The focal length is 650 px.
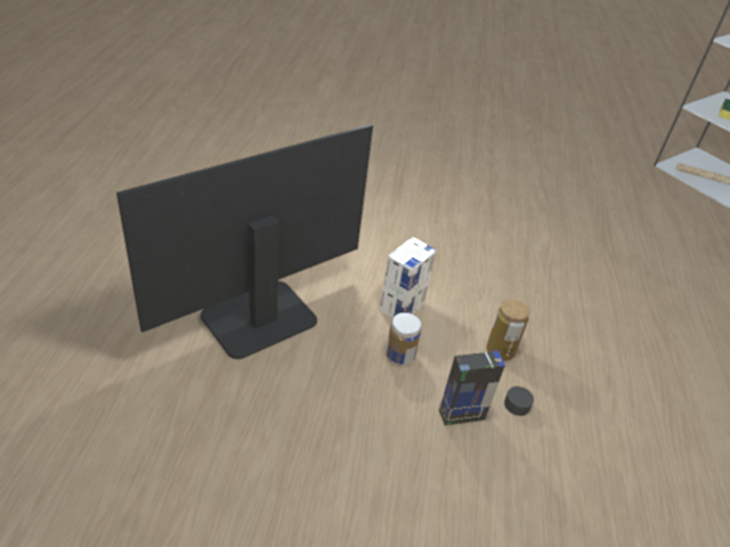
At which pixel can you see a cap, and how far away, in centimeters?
[518, 401], 130.3 centimeters

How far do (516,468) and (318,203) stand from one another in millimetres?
648

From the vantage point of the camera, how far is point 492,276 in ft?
5.378

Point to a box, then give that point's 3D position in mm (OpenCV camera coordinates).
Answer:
[407, 278], at (92, 11, 1388)

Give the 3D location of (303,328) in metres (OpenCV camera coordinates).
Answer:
(-0.134, 0.121, 1.420)

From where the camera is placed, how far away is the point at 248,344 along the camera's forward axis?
136.7cm

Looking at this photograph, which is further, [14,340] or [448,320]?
[448,320]

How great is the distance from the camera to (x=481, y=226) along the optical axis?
180.0 centimetres

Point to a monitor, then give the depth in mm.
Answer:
[245,238], 1265 mm

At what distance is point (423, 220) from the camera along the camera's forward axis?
1792mm

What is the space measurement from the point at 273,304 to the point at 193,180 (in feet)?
1.233

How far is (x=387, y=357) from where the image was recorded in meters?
1.385

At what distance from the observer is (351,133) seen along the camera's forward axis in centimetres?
127.4

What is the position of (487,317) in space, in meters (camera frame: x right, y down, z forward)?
(0.289, 0.103, 1.523)

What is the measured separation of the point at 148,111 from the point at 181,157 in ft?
1.013

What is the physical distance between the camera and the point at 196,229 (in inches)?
46.29

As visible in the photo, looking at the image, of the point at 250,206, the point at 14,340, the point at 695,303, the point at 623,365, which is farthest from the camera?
the point at 695,303

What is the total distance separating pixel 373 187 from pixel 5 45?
4.990 ft

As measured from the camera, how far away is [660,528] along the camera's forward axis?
3.788 feet

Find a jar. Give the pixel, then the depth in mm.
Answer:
[508,328], 1353 mm

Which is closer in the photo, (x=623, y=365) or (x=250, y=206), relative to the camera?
(x=250, y=206)
